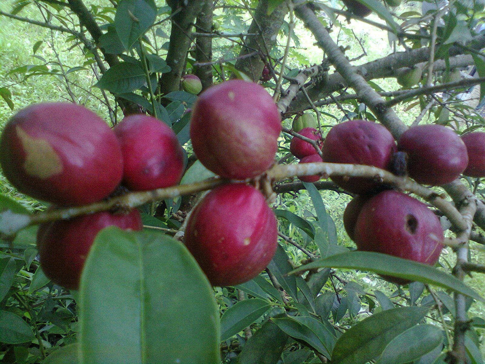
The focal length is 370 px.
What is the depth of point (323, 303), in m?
0.257
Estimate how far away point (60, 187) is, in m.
0.106
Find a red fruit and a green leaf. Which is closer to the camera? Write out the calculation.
Red fruit: pixel (75, 244), depth ≈ 11.7 cm
Green leaf: pixel (303, 331), depth ≈ 19.5 cm
Depths: 11.7 < 19.5
Answer: red fruit
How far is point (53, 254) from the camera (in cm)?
11.9
